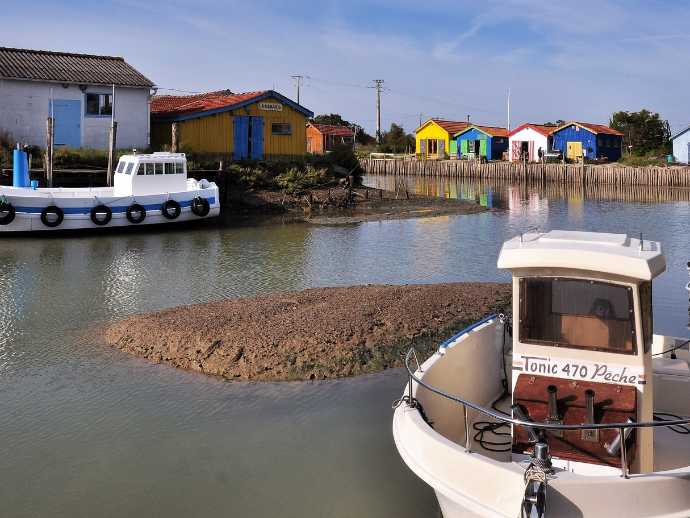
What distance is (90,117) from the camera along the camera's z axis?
30.0m

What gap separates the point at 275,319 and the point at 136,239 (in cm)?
1292

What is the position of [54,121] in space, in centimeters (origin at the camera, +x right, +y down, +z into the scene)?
(-1166, -552, 2837)

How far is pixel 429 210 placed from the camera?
3061 cm

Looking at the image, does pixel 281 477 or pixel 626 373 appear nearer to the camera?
pixel 626 373

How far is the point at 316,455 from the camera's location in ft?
23.5

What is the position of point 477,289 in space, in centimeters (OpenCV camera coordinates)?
(239, 55, 1296)

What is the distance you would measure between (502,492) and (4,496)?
435 centimetres

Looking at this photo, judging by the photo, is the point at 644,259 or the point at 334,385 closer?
the point at 644,259

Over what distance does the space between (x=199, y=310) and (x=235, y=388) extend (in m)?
2.90

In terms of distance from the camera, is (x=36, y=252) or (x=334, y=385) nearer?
(x=334, y=385)

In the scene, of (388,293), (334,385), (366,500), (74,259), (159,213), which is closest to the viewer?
(366,500)

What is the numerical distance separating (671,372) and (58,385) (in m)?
7.10

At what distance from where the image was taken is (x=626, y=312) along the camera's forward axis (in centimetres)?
539

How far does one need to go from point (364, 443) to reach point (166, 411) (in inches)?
91.9

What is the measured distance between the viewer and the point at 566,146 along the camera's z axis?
196ft

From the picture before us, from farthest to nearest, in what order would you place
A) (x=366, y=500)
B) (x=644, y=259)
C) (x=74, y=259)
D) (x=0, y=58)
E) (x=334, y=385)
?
1. (x=0, y=58)
2. (x=74, y=259)
3. (x=334, y=385)
4. (x=366, y=500)
5. (x=644, y=259)

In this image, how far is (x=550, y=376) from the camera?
5.62 meters

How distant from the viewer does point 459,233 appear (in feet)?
77.2

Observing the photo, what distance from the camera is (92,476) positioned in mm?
6649

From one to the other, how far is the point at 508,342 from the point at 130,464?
4.08 meters

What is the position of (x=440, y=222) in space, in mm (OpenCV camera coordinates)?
(3603, -1398, 27023)

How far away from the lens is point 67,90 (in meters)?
29.3
